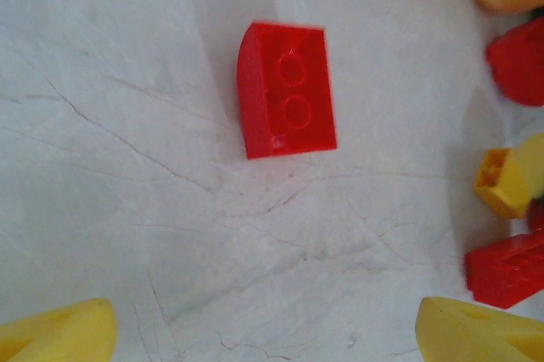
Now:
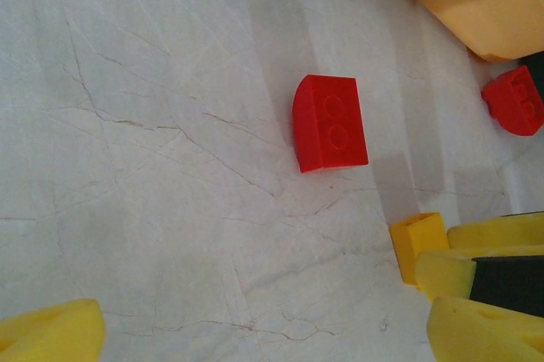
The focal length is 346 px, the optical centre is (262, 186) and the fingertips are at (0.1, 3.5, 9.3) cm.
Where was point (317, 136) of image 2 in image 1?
[266, 111]
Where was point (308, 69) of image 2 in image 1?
[263, 14]
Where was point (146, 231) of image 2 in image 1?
[13, 252]
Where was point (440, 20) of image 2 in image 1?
out of view
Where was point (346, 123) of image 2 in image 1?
[308, 92]
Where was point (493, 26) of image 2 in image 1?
out of view
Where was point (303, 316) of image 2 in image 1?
[248, 342]
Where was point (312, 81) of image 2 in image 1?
[260, 33]
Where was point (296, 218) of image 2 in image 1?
[241, 219]
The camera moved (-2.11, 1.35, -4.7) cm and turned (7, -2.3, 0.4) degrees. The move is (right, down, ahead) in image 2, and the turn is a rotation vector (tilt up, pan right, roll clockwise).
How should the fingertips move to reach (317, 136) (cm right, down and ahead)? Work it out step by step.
In image 1: (266, 111)
Lens distortion: small
Corrected for the turn = (266, 111) rotated by (-7, 2.3, -0.4) degrees = (279, 154)
Shift in x = 279 - 317 = -38 px
Pixels from centre = 279 - 262 = 17 px
Depth = (focal length × move right - pixels from centre × move ahead) / shift = (346 × (-2.11) - 17 × (-4.7)) / (-38) = (-730.06 - (-79.9)) / (-38) = -650.16 / (-38) = 17.1 cm
Right of the camera = (x - centre x) × depth / focal length = (317 - 262) × 17.1 / 346 = 2.7 cm
Down from the camera = (y - centre y) × depth / focal length = (136 - 186) × 17.1 / 346 = -2.5 cm
Offset = (right, down, depth) - fingertips = (2.7, -2.5, 17.1) - (0.1, 3.5, 9.3) = (2.6, -6.0, 7.8) cm
Is that point where the fingertips would close? no
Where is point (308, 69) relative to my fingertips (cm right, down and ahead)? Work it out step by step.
In image 1: (263, 14)
Lens distortion: small
Corrected for the turn = (263, 14) rotated by (-7, 2.3, -0.4) degrees = (276, 64)
Shift in x = 276 - 308 = -32 px
Pixels from centre = 276 - 262 = 14 px
Depth = (focal length × move right - pixels from centre × move ahead) / shift = (346 × (-2.11) - 14 × (-4.7)) / (-32) = (-730.06 - (-65.8)) / (-32) = -664.26 / (-32) = 20.8 cm
Right of the camera = (x - centre x) × depth / focal length = (308 - 262) × 20.8 / 346 = 2.8 cm
Down from the camera = (y - centre y) × depth / focal length = (69 - 186) × 20.8 / 346 = -7.0 cm
Offset = (right, down, depth) - fingertips = (2.8, -7.0, 20.8) - (0.1, 3.5, 9.3) = (2.7, -10.5, 11.5) cm
Is that point where the fingertips would close? no
